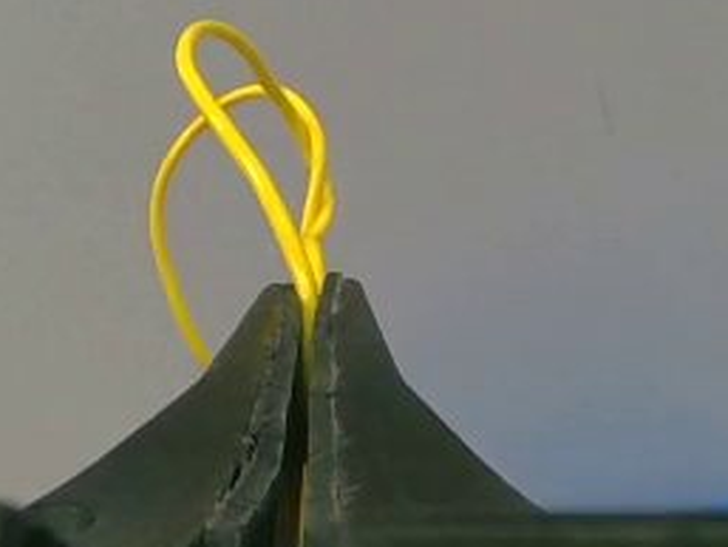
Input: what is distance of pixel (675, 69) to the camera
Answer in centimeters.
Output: about 45.0 cm
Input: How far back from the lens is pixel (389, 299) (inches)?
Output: about 21.1 in
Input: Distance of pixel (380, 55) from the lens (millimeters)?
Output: about 463 mm
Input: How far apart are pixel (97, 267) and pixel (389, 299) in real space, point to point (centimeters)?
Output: about 14.2 cm
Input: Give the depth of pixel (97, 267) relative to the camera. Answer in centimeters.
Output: about 54.5 cm
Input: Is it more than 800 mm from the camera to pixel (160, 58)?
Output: no
